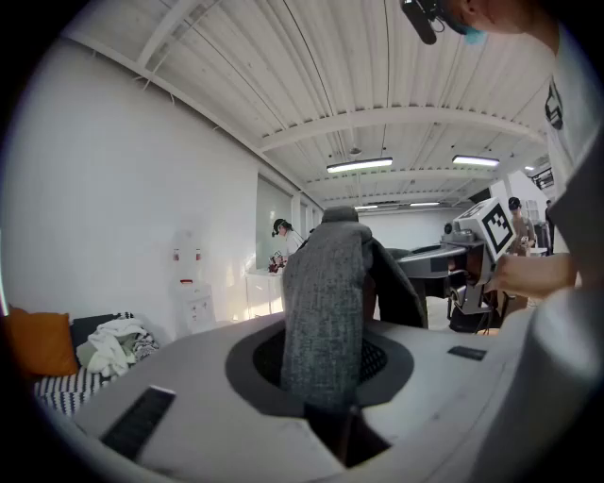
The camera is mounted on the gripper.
Note to self: check how much farther pixel (277, 217) is from the camera than pixel (236, 216). Roughly is fine.
Answer: about 1.3 meters
Let me know the depth of pixel (201, 151). Roughly is fine.
Answer: about 1.2 meters
Pixel (322, 126) — depth? Roughly is fine.
Answer: about 1.6 meters
Pixel (228, 234) — depth? Roughly is fine.
Answer: about 1.7 meters
Pixel (211, 316) vs pixel (389, 196), which is nearer the lens?
Answer: pixel (211, 316)
how far pixel (236, 216) from pixel (211, 316)
Roughly is fine.
Answer: about 1.3 meters
